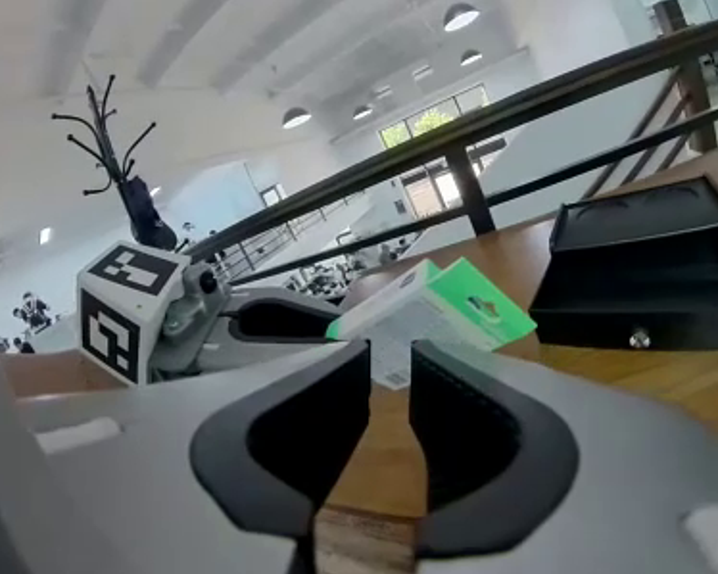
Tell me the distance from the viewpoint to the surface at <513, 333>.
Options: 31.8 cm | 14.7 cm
14.7 cm
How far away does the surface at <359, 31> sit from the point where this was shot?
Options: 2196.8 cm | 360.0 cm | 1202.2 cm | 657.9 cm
360.0 cm
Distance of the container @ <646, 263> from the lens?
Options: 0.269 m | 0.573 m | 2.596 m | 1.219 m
0.269 m
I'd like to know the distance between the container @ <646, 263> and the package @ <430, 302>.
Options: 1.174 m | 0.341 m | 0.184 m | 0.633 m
0.341 m
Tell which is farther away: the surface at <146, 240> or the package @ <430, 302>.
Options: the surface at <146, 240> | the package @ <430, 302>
the surface at <146, 240>
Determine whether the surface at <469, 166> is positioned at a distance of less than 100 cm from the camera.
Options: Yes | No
Yes
